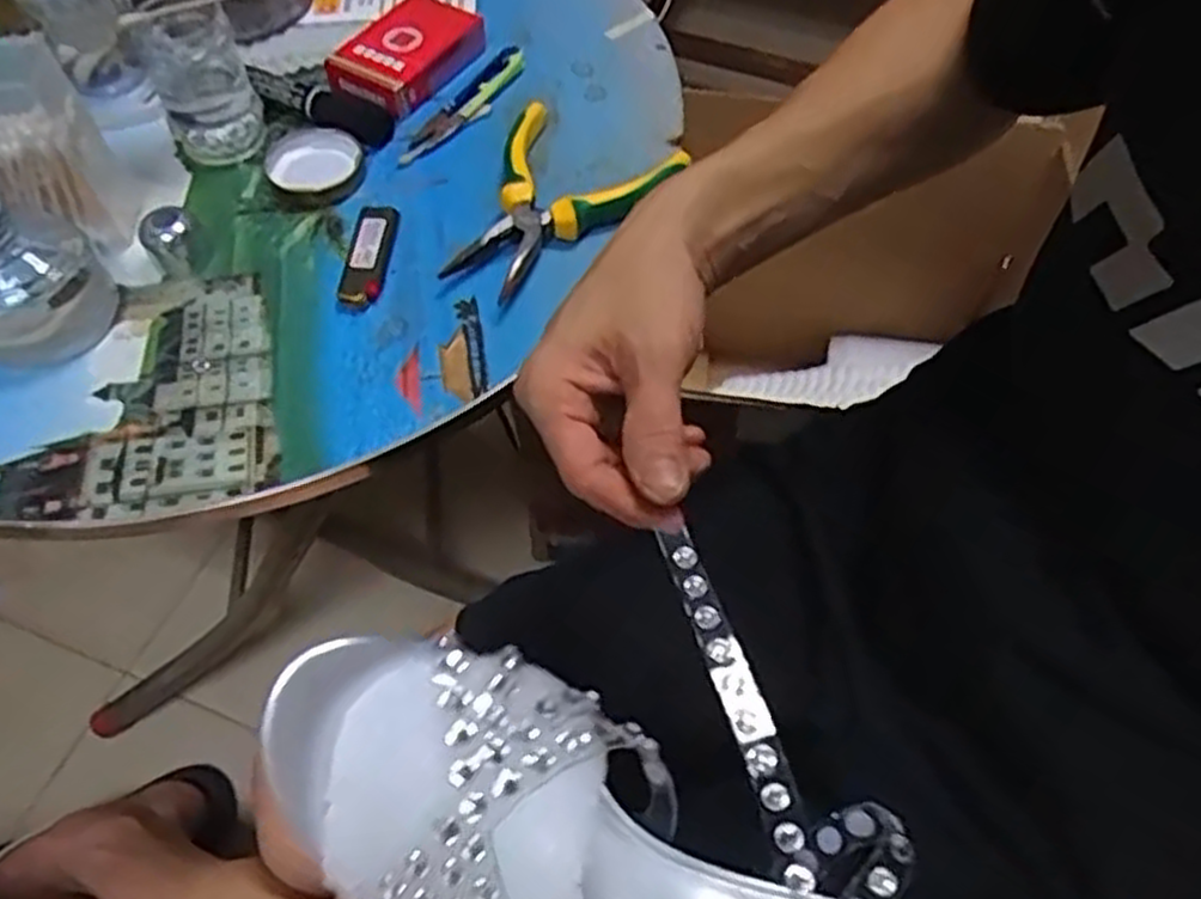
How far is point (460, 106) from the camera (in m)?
0.550
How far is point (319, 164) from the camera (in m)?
0.520
